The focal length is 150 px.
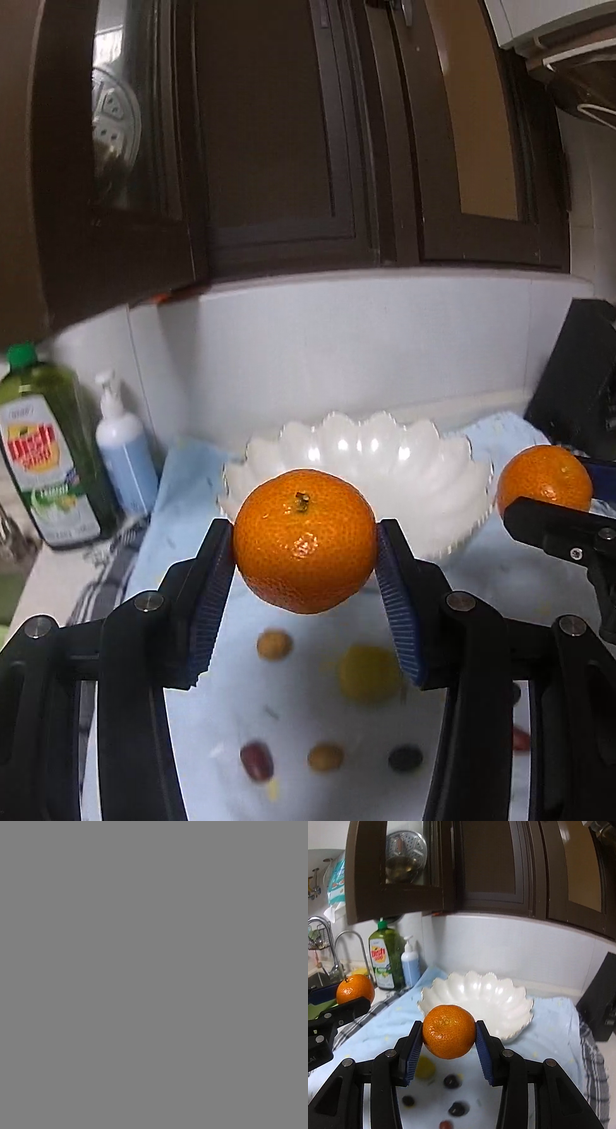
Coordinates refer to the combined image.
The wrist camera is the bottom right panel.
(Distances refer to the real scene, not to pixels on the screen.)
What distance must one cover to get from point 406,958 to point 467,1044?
1.423 feet

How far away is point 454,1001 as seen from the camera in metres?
0.442

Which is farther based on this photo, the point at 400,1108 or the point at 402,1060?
the point at 400,1108

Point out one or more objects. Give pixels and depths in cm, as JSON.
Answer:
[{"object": "yellow lemon", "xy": [424, 1067], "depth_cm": 21.4}, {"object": "white scalloped bowl", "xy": [479, 993], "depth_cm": 46.6}]

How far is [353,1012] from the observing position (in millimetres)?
106

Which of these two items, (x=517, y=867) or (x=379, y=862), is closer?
(x=379, y=862)

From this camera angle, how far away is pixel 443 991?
1.454ft

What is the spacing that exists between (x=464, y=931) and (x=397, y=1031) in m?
0.346

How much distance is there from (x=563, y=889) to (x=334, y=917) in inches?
35.44

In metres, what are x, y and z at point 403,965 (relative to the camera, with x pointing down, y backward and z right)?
(-0.034, -0.486, -0.198)

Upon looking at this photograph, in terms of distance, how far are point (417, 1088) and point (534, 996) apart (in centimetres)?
42.9

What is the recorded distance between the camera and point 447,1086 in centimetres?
20.8

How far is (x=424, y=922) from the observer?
0.479 metres

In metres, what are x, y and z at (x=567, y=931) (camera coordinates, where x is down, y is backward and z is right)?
(-0.135, -0.365, 0.320)

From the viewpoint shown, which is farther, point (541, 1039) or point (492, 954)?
point (492, 954)

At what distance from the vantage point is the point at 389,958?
17.78 inches

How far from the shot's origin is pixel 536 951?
1.388ft

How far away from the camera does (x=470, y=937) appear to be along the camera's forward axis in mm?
462
